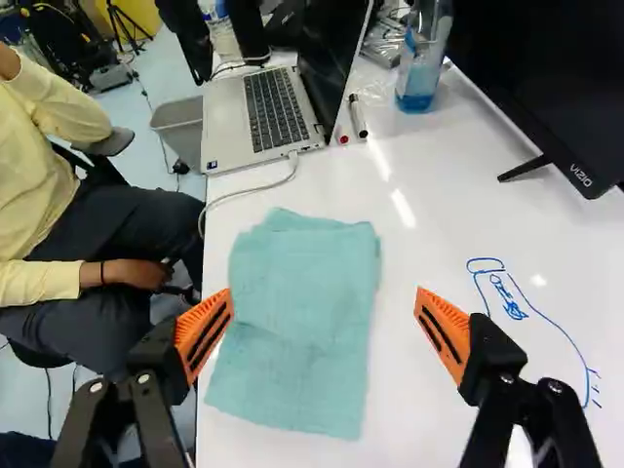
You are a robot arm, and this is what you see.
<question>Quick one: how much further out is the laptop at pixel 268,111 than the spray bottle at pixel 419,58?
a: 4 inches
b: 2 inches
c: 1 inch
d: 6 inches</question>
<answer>a</answer>
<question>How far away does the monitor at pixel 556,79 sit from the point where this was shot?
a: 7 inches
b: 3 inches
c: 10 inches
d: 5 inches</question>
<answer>c</answer>
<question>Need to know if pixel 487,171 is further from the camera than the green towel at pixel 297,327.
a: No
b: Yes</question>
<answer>b</answer>
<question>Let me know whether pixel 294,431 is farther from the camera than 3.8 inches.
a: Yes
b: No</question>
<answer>a</answer>
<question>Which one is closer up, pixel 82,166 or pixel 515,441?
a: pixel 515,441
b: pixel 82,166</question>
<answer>a</answer>
